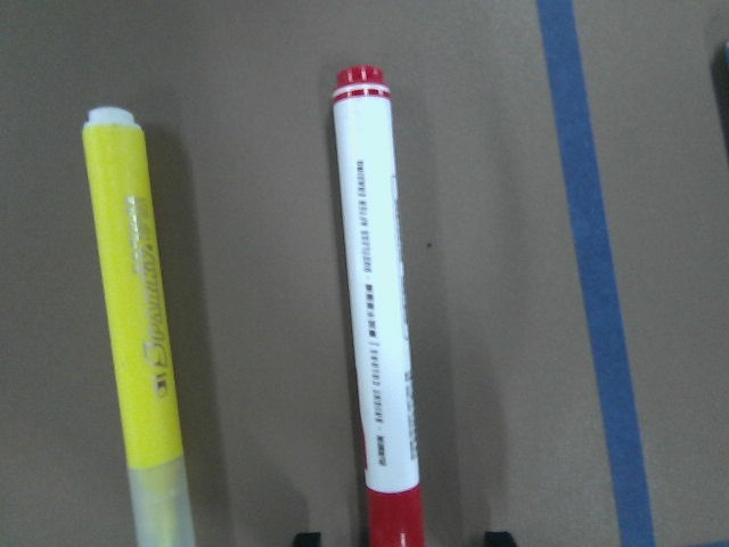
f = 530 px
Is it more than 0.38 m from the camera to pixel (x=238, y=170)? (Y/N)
N.
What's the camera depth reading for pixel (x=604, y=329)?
0.153 m.
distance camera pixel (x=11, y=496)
0.159 m.
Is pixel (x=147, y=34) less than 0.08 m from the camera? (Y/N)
N.
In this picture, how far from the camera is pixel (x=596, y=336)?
0.153 m.
